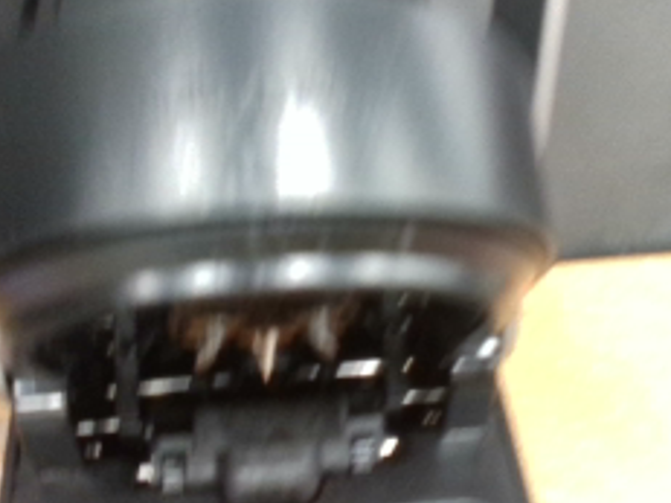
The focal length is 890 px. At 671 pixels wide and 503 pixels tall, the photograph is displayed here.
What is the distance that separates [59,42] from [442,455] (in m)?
0.132

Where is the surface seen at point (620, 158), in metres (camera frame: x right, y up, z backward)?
(0.191, 0.062, -0.589)

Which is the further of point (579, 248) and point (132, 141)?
point (579, 248)

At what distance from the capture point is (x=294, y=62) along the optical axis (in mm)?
121

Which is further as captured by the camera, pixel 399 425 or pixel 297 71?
pixel 399 425

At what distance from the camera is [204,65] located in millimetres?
120

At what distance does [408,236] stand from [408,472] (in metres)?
0.100

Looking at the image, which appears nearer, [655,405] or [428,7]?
[428,7]

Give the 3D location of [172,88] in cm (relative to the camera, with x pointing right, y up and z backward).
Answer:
(-2.2, 2.2, -12.0)

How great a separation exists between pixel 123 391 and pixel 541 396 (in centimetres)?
38.0

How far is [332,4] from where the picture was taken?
0.407ft

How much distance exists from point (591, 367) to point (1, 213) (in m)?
0.486

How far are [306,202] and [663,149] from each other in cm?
52.8

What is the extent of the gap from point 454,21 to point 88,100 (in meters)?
0.056

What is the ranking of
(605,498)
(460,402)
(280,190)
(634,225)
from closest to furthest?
(280,190) < (460,402) < (605,498) < (634,225)

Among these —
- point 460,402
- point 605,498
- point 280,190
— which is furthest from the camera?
point 605,498

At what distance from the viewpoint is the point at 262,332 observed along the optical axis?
0.533 ft

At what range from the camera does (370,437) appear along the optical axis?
20.7 cm

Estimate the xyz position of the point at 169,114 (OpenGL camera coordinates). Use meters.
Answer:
(-0.022, 0.018, -0.120)

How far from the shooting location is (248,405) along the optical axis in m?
0.191

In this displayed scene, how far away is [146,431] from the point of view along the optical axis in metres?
0.215

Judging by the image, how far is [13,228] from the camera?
12.7 centimetres

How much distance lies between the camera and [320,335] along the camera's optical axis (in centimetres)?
16.6
